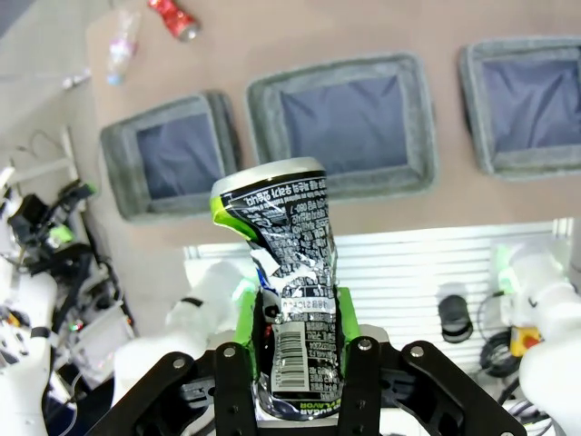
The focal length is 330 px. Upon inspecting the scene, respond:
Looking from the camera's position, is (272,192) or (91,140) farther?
(91,140)

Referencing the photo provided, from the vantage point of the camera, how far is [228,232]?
27.62 inches

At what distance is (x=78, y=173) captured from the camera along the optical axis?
6.324ft

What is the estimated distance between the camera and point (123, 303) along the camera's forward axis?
2270 millimetres

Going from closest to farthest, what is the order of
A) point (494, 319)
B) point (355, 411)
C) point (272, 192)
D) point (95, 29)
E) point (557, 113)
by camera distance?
point (355, 411) → point (272, 192) → point (557, 113) → point (95, 29) → point (494, 319)

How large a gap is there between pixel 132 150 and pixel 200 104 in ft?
0.688

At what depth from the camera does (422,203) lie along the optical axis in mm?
566

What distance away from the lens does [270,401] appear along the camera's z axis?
11.6 centimetres

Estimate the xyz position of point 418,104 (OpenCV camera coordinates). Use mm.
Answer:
(207, -193, 476)

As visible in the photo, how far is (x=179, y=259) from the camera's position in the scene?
1.929m

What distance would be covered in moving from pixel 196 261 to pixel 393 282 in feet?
1.798

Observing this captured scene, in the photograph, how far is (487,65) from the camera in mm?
440

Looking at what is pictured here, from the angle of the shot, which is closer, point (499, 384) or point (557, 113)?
point (557, 113)

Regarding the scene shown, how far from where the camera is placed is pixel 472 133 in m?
0.471

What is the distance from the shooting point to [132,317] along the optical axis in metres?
2.298

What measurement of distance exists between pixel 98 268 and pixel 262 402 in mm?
2440

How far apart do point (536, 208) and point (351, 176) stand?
0.368 metres

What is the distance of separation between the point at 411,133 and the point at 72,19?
7.518 ft

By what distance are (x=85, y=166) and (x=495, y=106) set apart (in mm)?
2212

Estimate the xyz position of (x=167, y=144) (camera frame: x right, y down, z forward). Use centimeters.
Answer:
(-25.7, -17.1, 66.4)

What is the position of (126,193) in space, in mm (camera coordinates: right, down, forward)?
(-364, -71, 688)

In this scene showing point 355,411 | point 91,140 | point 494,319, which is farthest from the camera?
point 91,140

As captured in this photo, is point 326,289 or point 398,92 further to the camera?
point 398,92
